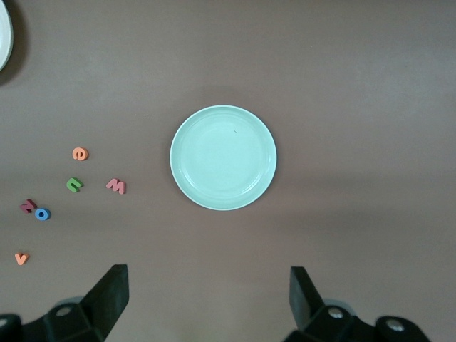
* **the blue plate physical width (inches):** 8
